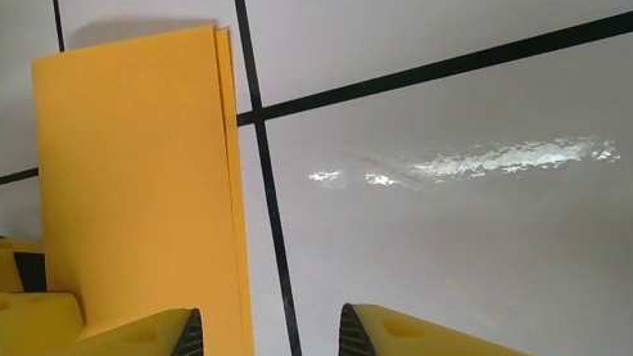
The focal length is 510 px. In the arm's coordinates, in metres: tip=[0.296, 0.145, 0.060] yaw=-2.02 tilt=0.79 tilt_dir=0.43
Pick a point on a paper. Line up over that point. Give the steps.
Paper: pixel (139, 179)
Going straight down, the gripper lands at: (388, 275)
Gap right in the image ≈ -0.089 m
Gap up in the image ≈ 0.024 m
Image right, in the arm's axes = (cos(yaw), sin(yaw)) = (cos(-2.02), sin(-2.02)) = (-0.434, -0.901)
Image up, in the arm's axes = (-sin(yaw), cos(yaw)) = (0.901, -0.434)
Move = gap right × image right + gap up × image up = -0.089 × (-0.434, -0.901) + 0.024 × (0.901, -0.434) = (0.060, 0.070) m
Target = tip + move = (0.296, 0.145) + (0.060, 0.070) = (0.356, 0.215) m
Distance to move = √(0.060² + 0.070²) = 0.092 m
Lined up already (within 0.02 m)? 0.092 ≥ 0.02, so no
